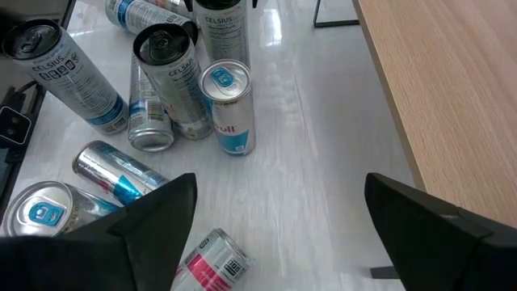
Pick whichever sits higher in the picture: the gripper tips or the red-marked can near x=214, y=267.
The gripper tips are higher in the picture.
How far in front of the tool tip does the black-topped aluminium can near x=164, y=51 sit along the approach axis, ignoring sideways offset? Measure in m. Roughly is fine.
The axial distance from the jaws to the black-topped aluminium can near x=164, y=51 is 0.17 m.
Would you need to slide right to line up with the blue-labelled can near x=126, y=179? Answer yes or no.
no
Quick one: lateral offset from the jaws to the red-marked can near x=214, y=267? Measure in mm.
Lining my fingers up with the red-marked can near x=214, y=267 takes a sideways move of 52 mm left.
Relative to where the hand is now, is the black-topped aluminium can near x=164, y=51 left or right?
With respect to the fingers, the black-topped aluminium can near x=164, y=51 is located on the left.
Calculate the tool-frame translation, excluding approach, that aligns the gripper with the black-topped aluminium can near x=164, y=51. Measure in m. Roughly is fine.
To line the gripper up with the black-topped aluminium can near x=164, y=51 in its own frame, it should move 0.10 m left and 0.05 m up.
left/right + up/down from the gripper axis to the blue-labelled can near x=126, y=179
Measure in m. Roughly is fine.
To center the blue-labelled can near x=126, y=179 on the tool axis, the gripper moves 0.16 m left and 0.09 m down.
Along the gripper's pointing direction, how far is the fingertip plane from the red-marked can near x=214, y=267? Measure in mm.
In the gripper's forward direction, the gap from the tips to the red-marked can near x=214, y=267 measures 97 mm.
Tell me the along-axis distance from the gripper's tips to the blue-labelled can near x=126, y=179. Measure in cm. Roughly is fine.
In the pointing direction, the distance still to close between the jaws and the blue-labelled can near x=126, y=179 is 17 cm.
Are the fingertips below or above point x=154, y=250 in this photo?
The fingertips appear above point x=154, y=250 in the photo.
